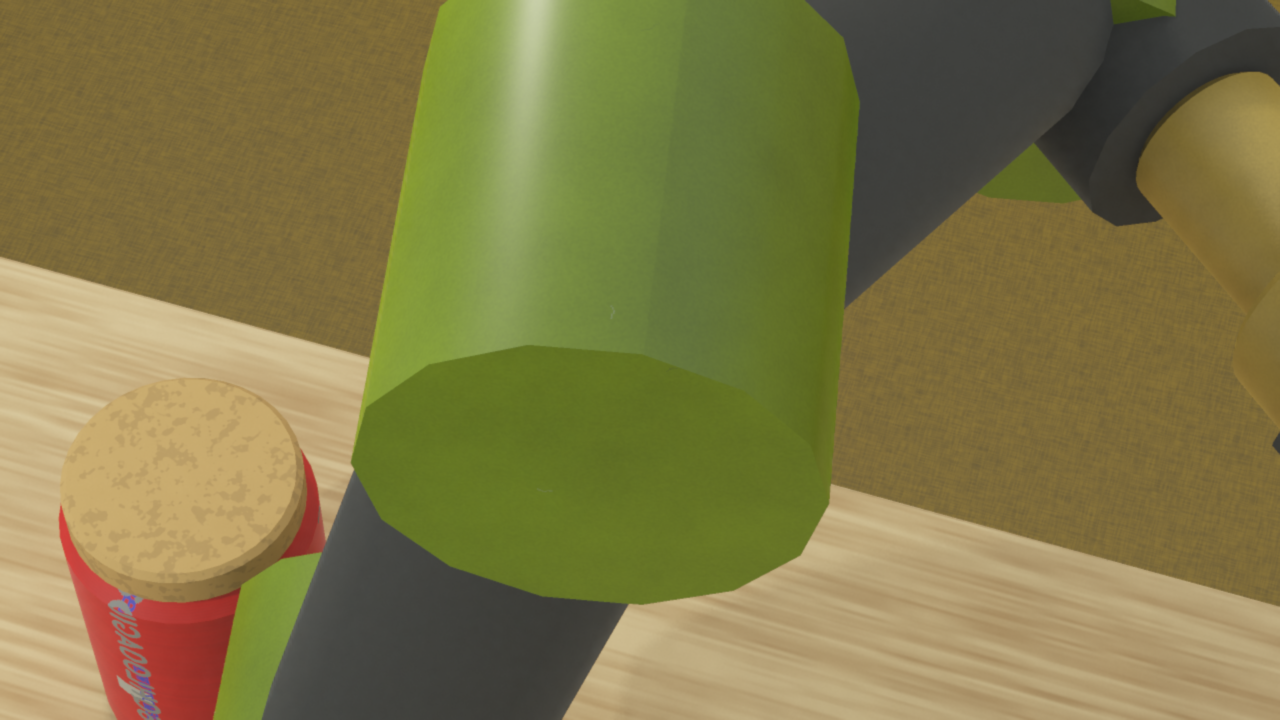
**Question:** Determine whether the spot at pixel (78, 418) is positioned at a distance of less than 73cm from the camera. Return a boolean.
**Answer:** False

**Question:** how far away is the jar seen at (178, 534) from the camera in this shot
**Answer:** The camera is 84.9cm from the jar seen at (178, 534).

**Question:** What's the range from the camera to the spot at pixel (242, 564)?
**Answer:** The spot at pixel (242, 564) sits about 84.5cm away.

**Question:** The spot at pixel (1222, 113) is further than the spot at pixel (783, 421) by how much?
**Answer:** by 20.8cm

